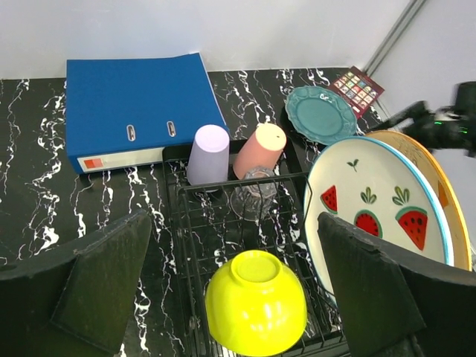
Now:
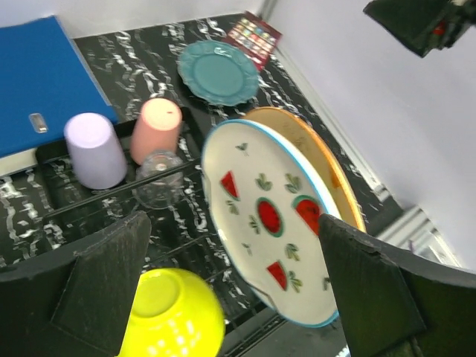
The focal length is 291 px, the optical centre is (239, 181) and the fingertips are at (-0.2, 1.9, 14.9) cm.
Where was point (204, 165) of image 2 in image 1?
[310, 179]
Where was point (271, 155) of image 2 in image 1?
[383, 169]
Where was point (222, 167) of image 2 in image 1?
[327, 182]
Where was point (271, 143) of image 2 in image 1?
[388, 158]
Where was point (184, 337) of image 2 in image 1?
[272, 313]
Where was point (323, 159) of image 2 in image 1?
[433, 178]
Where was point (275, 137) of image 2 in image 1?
[394, 152]
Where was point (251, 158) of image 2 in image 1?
[360, 173]
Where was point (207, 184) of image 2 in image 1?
[308, 197]
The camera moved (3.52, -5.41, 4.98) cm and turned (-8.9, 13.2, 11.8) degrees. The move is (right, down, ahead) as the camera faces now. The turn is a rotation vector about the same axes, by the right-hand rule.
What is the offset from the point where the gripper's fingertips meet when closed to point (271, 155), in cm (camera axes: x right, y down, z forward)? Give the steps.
Match in image 1: (383, 169)
Lens distortion: small
With the camera's turn undone = (383, 169) rotated by (8.9, -13.2, -11.8) degrees = (300, 105)
Disparity in y = 105 - 155 = -50 px
Pixels from centre = 105 - 181 = -76 px
Depth = (focal length * move down - pixels from centre * move ahead) / disparity = (291 * (-5.41) - (-76) * 4.98) / (-50) = (-1574.31 - (-378.48)) / (-50) = -1195.83 / (-50) = 23.9 cm
Right of the camera = (x - centre x) * depth / focal length = (271 - 239) * 23.9 / 291 = 2.6 cm
Down from the camera = (y - centre y) * depth / focal length = (155 - 181) * 23.9 / 291 = -2.1 cm
From the fingertips = (right, down, depth) - fingertips = (2.6, -2.1, 23.9) - (-0.2, 1.9, 14.9) = (2.8, -4.0, 9.0) cm
Would the fingertips close on that exact spot? no
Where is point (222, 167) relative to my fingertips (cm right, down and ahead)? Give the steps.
Match in image 1: (327, 182)
Lens distortion: small
With the camera's turn undone = (327, 182) rotated by (8.9, -13.2, -11.8) degrees = (252, 127)
Disparity in y = 127 - 167 = -40 px
Pixels from centre = 127 - 181 = -54 px
Depth = (focal length * move down - pixels from centre * move ahead) / disparity = (291 * (-5.41) - (-54) * 4.98) / (-40) = (-1574.31 - (-268.92)) / (-40) = -1305.39 / (-40) = 32.6 cm
Right of the camera = (x - centre x) * depth / focal length = (222 - 239) * 32.6 / 291 = -1.9 cm
Down from the camera = (y - centre y) * depth / focal length = (167 - 181) * 32.6 / 291 = -1.6 cm
From the fingertips = (right, down, depth) - fingertips = (-1.9, -1.6, 32.6) - (-0.2, 1.9, 14.9) = (-1.7, -3.5, 17.7) cm
Would the fingertips close on that exact spot? no
